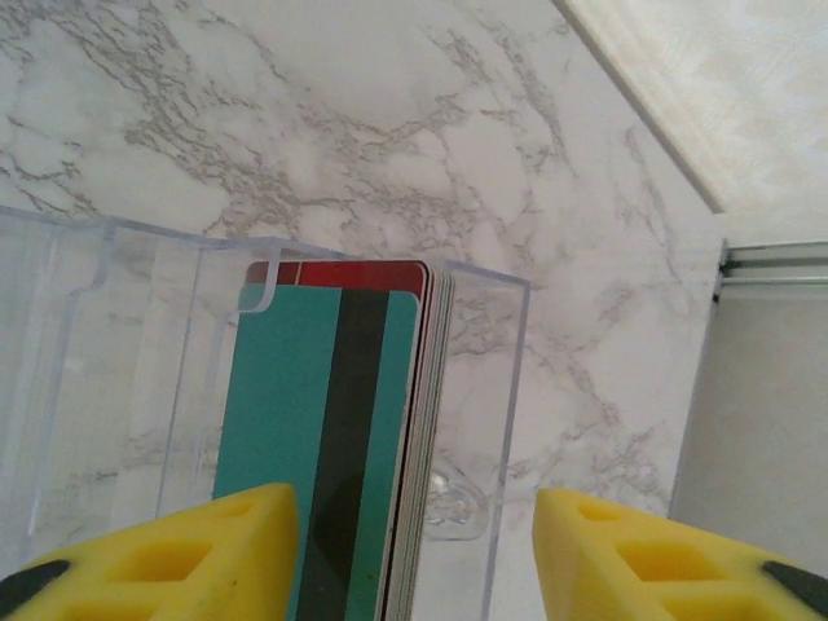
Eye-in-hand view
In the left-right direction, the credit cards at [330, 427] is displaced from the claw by 0.6 inches left.
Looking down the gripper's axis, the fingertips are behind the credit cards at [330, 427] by 0.3 inches.
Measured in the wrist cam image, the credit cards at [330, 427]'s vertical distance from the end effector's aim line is 0.5 inches up.
